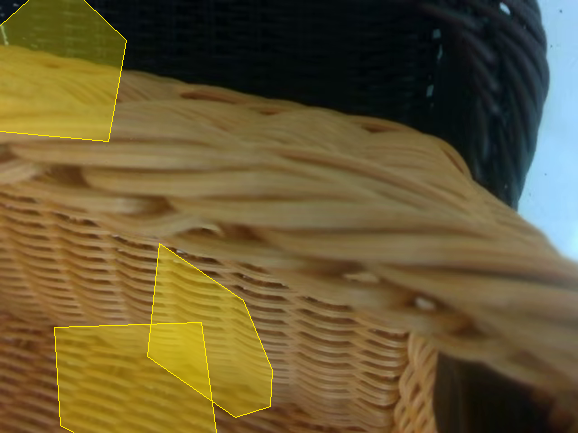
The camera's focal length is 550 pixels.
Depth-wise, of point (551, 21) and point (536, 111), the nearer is point (536, 111).
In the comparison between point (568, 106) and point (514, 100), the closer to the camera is point (514, 100).
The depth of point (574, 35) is 23.8 cm.
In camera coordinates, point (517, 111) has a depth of 13.0 cm.
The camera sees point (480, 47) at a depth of 12.5 cm.
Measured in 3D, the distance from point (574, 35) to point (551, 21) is 1.2 cm.
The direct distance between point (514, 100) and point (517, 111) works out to 0.3 cm.
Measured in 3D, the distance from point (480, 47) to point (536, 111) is 2.1 cm.
